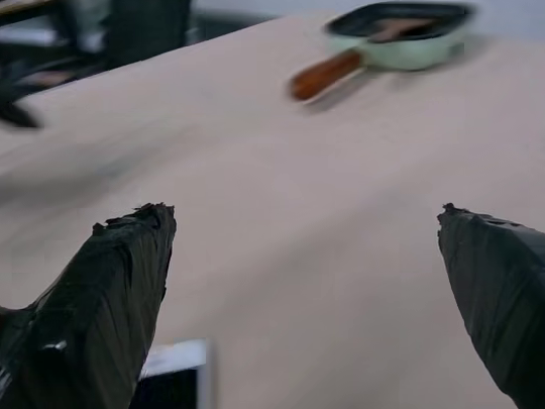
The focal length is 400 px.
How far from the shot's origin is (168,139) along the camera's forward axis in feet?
1.30

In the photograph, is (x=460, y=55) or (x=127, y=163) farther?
(x=460, y=55)

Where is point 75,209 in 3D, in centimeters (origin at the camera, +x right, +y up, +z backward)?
(-16.1, -0.4, -32.3)

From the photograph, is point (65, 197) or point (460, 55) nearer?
point (65, 197)

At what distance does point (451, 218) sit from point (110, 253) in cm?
7.7

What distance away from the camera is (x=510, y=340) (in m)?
0.07

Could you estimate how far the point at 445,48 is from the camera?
43.9 cm

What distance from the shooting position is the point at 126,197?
0.33m

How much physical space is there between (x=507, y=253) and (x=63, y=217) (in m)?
0.32

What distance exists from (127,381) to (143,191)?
0.28 metres

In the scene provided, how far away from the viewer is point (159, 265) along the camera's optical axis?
9.0cm

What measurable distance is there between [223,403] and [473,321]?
5.46 inches

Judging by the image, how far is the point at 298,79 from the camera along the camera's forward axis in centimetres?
39.4

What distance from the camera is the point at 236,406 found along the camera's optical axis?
18.4 centimetres

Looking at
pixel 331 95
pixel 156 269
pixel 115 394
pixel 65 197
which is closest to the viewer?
pixel 115 394

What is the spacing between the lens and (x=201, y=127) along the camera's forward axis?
1.348 feet

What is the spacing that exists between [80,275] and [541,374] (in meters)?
0.08

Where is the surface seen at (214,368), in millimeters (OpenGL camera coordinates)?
(-29, -81, -200)

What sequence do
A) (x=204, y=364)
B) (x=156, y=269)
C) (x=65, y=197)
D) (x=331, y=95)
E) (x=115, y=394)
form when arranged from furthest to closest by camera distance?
(x=331, y=95)
(x=65, y=197)
(x=204, y=364)
(x=156, y=269)
(x=115, y=394)

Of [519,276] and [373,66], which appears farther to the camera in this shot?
[373,66]

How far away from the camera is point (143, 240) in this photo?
8.1 cm

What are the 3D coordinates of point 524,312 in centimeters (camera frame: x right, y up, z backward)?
(4.2, -1.8, -6.8)

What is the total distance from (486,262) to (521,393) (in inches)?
0.92
